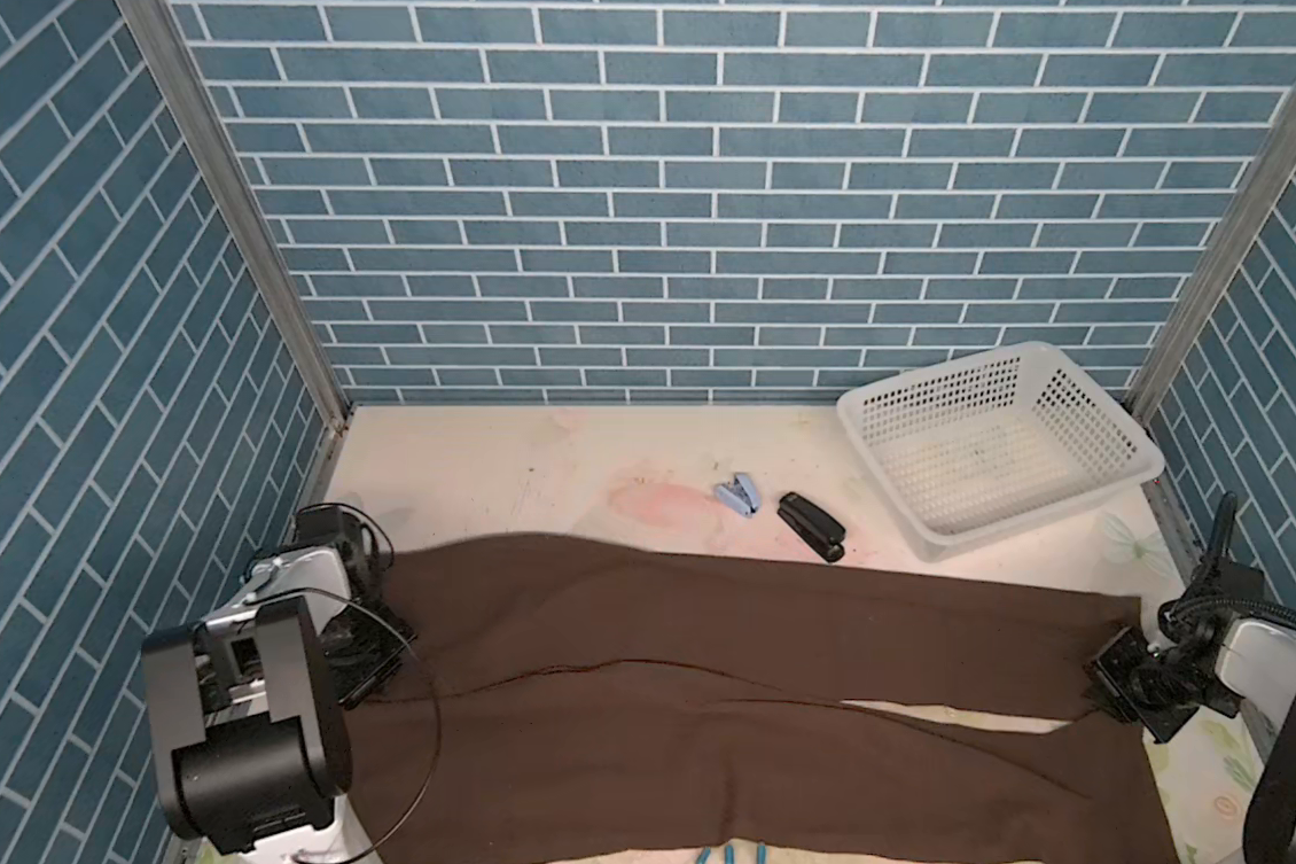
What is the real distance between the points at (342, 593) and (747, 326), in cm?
65.9
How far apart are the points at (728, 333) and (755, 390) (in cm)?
12.0
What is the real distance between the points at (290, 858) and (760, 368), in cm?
87.2
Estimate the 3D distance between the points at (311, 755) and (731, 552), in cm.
63.8
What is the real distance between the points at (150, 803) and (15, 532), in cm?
33.7
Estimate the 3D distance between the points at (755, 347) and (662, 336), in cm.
13.1
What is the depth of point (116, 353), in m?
0.812
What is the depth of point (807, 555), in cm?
107.3
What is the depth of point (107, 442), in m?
0.797
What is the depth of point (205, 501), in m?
0.961
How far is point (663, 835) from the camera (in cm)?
85.0
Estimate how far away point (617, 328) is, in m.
1.164
